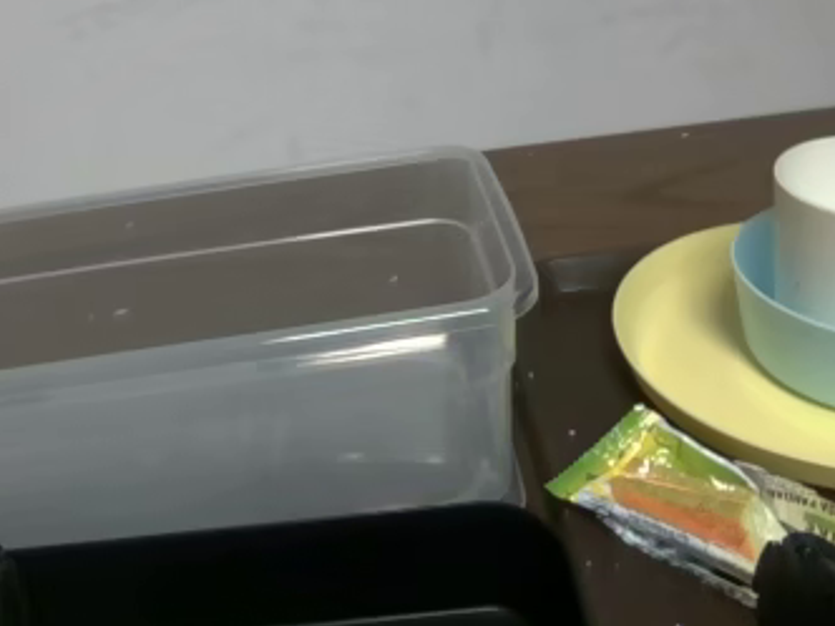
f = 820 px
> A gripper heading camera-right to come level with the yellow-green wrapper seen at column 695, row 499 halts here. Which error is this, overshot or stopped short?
stopped short
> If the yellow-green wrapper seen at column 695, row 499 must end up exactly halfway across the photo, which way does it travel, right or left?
left
